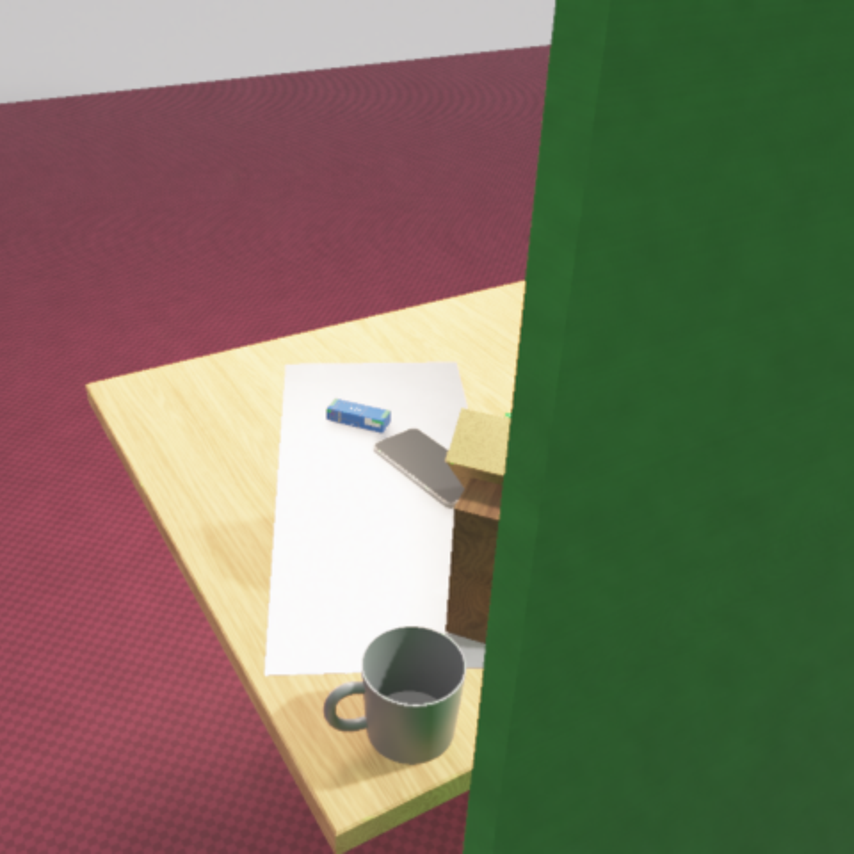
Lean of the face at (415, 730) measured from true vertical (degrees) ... 4°
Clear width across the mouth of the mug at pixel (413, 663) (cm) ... 7.8cm
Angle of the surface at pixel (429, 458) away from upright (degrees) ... 90°
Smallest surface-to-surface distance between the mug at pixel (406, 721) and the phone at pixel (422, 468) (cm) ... 24.9cm
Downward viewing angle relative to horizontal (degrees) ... 33°
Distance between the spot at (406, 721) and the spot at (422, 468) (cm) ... 38.7cm
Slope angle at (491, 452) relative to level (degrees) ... 42°
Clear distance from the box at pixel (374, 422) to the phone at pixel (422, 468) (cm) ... 1.7cm
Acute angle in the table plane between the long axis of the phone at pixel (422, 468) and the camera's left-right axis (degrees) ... 50°
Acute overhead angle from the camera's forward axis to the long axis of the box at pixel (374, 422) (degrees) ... 72°
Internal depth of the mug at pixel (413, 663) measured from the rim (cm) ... 7.2cm
